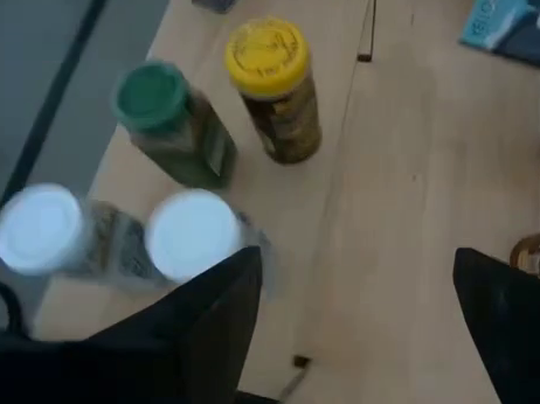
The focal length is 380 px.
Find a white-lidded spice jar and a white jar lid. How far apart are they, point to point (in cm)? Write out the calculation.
White-lidded spice jar: pixel (63, 235), depth ≈ 18.5 cm
White jar lid: pixel (37, 230), depth ≈ 18.5 cm
Offset across the image ≈ 1.3 cm
Depth offset = 18.5 - 18.5 = 0.0 cm
Distance = √(offset across the image² + depth offset²) = √(1.3² + 0.0²) = 1.3 cm
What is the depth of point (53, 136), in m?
1.384
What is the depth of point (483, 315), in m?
0.091
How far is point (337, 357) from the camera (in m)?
0.392
